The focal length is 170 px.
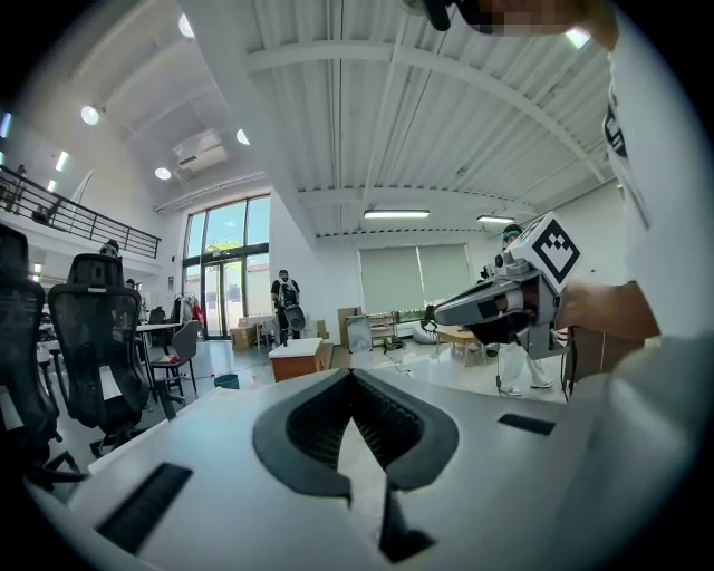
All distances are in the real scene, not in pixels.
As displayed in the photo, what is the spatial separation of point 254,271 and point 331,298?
2458 mm

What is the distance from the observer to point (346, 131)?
4.559 feet

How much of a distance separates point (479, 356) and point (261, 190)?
22.247 feet

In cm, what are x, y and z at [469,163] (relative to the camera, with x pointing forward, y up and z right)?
(184.7, 178.8, 166.2)

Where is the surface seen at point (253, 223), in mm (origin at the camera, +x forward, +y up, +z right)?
(4577, 1928, -3130)

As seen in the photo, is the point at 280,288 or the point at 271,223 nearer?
the point at 280,288

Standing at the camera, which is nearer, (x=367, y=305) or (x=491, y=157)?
(x=491, y=157)

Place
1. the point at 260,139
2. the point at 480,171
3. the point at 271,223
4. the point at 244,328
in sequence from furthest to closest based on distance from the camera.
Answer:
the point at 271,223, the point at 244,328, the point at 480,171, the point at 260,139

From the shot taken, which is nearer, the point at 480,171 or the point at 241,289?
the point at 480,171

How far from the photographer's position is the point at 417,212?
267.9cm

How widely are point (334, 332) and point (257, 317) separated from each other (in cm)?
188.4

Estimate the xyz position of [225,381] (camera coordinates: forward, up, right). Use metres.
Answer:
(1.169, -0.869, -1.161)

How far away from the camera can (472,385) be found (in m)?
1.579

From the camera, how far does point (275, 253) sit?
164.46 inches

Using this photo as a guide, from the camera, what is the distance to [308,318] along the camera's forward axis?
393.5cm

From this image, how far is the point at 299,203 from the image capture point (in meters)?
2.340

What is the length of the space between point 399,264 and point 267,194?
4.697 metres

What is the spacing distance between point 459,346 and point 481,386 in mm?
1617

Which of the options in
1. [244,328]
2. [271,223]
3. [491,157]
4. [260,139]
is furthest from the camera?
[271,223]

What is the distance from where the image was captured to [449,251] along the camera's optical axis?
4.755 metres

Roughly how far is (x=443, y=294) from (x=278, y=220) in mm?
5185

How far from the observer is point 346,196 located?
7.851 ft

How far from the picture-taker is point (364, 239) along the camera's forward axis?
4433 mm
